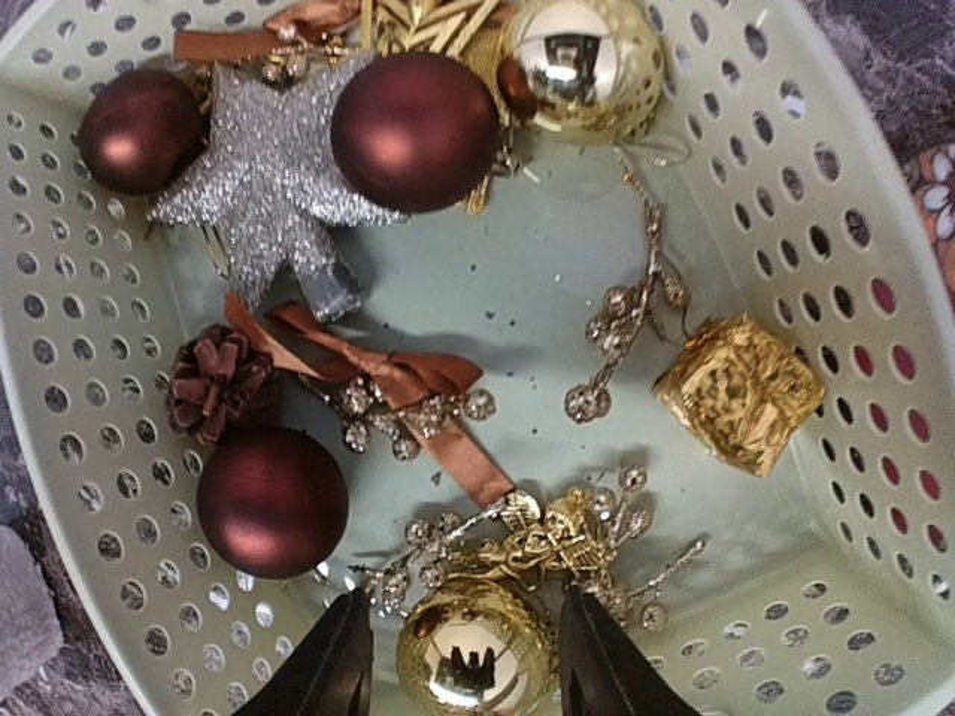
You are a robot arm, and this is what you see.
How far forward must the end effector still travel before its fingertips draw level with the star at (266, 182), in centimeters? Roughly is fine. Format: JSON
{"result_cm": 11}
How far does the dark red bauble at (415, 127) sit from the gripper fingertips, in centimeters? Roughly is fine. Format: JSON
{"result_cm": 11}
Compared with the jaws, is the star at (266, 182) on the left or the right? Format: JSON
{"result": "left"}
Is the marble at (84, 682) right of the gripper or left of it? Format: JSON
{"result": "left"}
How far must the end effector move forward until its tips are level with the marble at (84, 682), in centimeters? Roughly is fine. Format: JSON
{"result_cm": 4}
